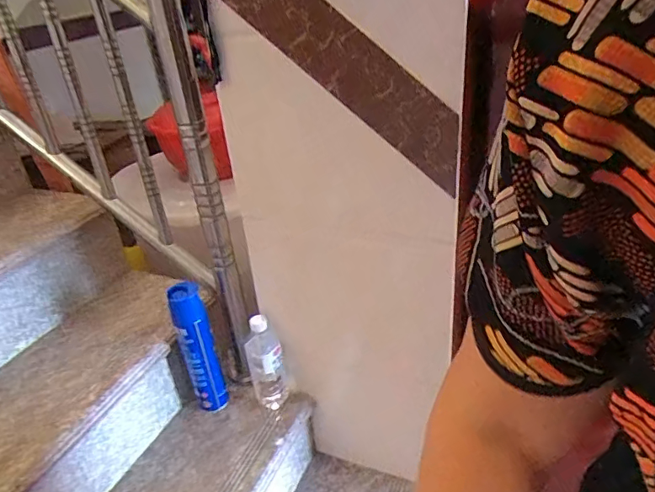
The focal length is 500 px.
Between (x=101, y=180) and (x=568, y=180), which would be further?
(x=101, y=180)

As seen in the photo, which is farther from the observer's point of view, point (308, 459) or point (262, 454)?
point (308, 459)

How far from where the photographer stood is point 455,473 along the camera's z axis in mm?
325

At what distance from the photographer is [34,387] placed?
892mm

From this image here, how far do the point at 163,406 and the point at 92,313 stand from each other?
0.249m

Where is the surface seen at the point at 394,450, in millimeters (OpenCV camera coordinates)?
(144, 439, 1085)

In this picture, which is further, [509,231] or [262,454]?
[262,454]

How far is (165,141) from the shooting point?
4.482 feet

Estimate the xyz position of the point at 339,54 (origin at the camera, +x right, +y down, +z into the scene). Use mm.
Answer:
(16, -249, 657)

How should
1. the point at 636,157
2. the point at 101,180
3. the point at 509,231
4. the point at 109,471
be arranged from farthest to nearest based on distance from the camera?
the point at 101,180 → the point at 109,471 → the point at 509,231 → the point at 636,157

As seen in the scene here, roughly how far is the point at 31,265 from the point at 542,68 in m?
1.006

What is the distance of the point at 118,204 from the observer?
3.522ft

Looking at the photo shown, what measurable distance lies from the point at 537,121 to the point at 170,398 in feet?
3.268

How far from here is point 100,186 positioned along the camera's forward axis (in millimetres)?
1059

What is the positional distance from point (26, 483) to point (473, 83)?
0.833 m

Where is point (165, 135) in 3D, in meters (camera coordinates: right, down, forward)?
(-0.431, -0.294, 1.340)

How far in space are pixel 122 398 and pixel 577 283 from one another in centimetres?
87.7

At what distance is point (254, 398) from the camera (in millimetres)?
1057

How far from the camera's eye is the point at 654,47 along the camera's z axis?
0.529 feet

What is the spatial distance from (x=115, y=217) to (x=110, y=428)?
43.2 cm

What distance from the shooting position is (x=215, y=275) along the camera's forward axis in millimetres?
1051

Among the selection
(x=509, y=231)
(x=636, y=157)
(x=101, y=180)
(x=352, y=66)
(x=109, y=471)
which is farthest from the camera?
(x=101, y=180)

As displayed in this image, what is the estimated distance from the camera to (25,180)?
1165mm
